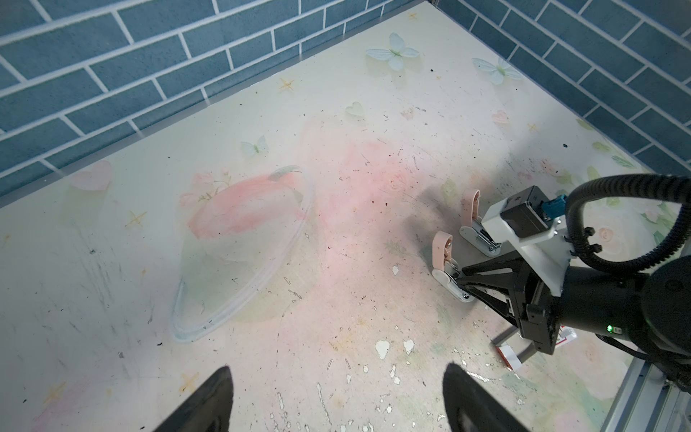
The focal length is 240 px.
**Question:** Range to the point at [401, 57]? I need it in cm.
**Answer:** It's 53 cm away.

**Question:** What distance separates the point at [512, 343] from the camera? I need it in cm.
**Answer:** Around 33 cm.

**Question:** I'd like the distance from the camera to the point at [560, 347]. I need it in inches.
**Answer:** Around 13 in.

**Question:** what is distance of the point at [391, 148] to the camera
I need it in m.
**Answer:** 0.43 m.

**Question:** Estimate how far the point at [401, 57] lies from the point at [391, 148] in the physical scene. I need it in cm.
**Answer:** Just about 24 cm.

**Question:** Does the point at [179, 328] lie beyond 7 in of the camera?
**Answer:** Yep

